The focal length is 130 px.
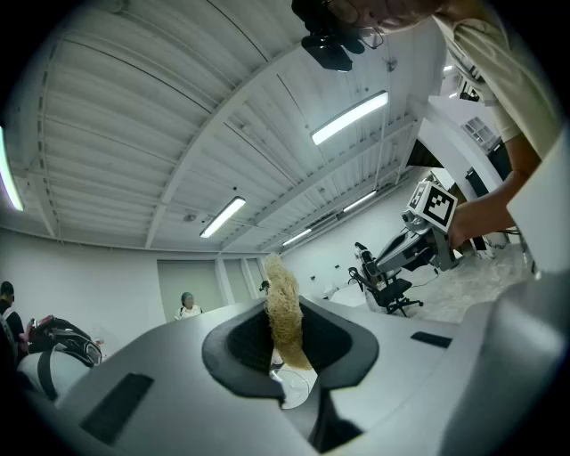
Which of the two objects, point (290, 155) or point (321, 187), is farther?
point (321, 187)

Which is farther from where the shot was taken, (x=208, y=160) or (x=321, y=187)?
(x=321, y=187)

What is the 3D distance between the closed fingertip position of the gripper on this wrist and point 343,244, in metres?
4.993

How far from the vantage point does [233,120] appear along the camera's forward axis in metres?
1.152

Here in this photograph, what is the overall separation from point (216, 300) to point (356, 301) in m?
3.202

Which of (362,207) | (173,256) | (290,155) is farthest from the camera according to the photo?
(362,207)

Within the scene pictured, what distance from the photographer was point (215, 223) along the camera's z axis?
208.1cm

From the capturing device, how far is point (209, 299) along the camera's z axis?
9.358ft

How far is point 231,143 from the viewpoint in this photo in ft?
4.525

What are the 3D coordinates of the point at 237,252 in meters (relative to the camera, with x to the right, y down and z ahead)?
(-1.519, 0.759, 4.098)

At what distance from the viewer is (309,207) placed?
369.6 centimetres

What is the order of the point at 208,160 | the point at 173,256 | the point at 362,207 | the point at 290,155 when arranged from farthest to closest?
the point at 362,207
the point at 173,256
the point at 290,155
the point at 208,160

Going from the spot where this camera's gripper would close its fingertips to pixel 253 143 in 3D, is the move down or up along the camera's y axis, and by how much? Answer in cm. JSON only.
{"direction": "up", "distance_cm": 112.7}

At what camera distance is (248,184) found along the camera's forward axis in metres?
2.103

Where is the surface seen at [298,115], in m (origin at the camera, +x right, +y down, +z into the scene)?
(0.168, -1.391, 1.345)

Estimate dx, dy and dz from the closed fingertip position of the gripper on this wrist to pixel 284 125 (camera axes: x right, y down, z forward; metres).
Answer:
(-0.014, -1.342, 1.308)

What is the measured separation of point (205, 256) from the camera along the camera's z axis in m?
3.275

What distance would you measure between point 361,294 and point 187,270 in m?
3.780

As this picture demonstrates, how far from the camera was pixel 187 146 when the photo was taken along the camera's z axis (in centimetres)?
114.2

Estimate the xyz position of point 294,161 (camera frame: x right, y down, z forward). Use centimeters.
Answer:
(15.1, -109.2, 203.4)

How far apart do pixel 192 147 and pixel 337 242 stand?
189.56 inches

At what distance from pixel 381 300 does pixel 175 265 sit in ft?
13.544

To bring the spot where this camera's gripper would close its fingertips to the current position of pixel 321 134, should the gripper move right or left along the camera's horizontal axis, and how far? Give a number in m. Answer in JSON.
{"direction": "right", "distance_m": 0.431}

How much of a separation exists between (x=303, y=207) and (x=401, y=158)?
10.704 feet

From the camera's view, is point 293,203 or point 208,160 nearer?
point 208,160

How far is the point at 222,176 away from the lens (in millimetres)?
1750

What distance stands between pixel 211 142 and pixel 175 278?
9.538 feet
